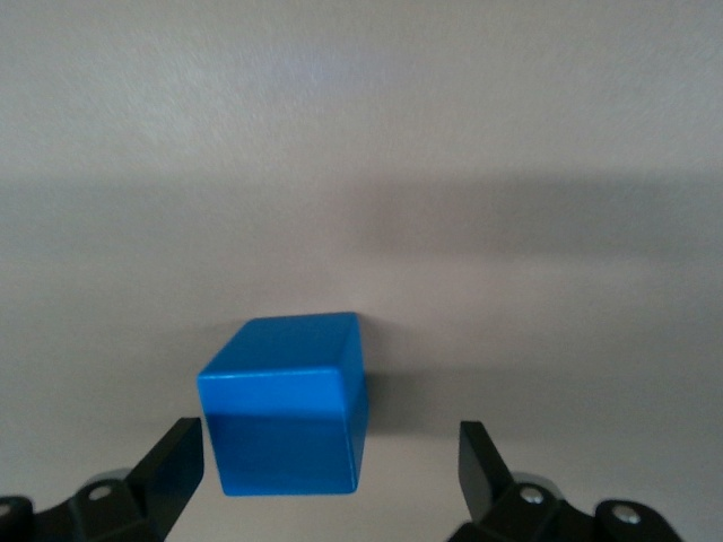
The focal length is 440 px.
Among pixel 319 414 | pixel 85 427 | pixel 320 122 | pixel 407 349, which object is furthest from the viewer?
pixel 85 427

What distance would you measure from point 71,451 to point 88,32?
18.8cm

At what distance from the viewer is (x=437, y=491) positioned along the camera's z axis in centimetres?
20.1

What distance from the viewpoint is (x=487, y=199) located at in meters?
0.163

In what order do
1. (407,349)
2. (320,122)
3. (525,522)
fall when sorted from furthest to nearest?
(407,349) → (320,122) → (525,522)

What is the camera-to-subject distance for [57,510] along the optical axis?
0.106 metres

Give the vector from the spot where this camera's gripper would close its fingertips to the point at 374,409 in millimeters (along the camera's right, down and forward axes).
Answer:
(15, 0, 28)

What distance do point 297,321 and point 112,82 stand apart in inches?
4.51

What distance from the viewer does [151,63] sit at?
160 millimetres

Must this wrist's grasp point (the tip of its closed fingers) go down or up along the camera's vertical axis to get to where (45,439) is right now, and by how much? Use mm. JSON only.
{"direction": "down", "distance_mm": 22}

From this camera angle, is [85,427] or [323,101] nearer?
[323,101]

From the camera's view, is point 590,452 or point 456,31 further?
point 590,452

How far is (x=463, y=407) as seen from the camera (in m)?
0.188

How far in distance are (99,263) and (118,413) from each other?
73mm

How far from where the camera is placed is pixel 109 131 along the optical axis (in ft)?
0.551

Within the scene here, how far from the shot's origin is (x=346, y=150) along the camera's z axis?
0.534 ft

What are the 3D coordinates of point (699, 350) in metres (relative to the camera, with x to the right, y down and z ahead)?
(0.133, 0.031, 0.172)

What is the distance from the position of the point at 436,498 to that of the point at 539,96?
0.176 meters

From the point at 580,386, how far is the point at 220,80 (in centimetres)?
18.6

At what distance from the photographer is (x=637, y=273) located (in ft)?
0.545

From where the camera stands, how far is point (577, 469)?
0.191 m

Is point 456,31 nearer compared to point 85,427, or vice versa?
point 456,31

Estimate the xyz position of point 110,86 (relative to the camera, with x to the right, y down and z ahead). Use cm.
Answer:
(-9.6, -7.0, 16.3)

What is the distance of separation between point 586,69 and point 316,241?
11.4cm

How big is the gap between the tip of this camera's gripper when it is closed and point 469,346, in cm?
6.4

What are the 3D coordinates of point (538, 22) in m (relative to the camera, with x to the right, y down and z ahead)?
(0.059, -0.085, 0.146)

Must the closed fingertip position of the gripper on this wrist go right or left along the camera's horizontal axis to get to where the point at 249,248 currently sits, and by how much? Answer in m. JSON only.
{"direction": "left", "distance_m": 0.036}
